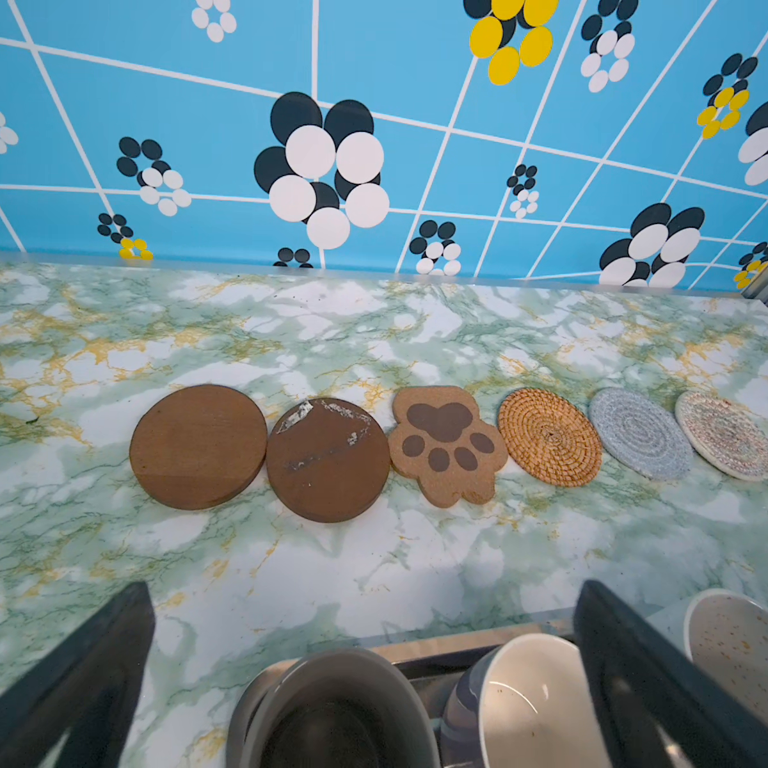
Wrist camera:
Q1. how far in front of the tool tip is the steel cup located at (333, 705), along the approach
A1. 85 mm ahead.

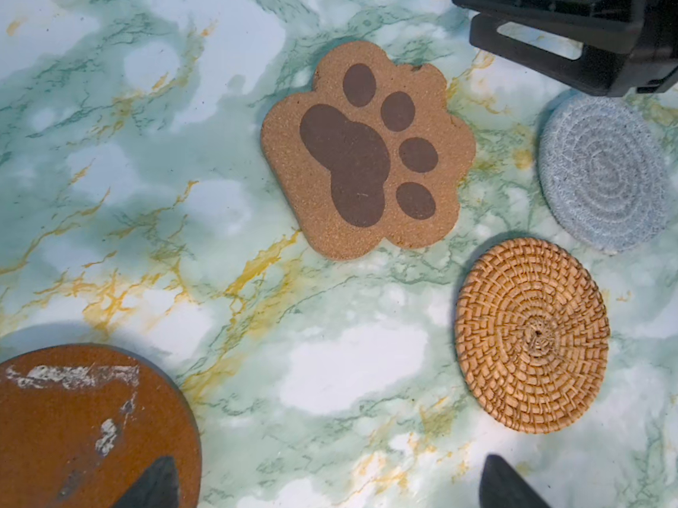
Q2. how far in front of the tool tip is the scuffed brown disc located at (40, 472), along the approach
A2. 47 mm ahead.

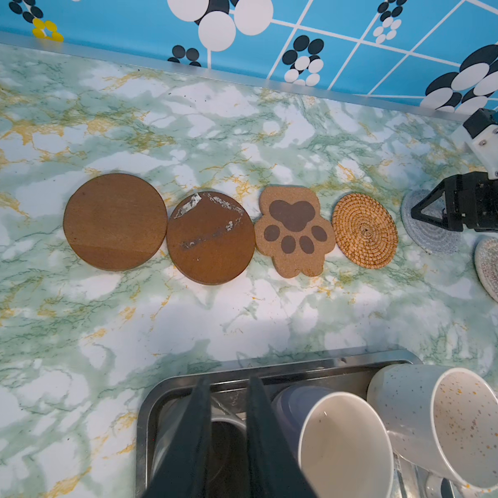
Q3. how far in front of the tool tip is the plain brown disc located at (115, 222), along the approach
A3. 227 mm ahead.

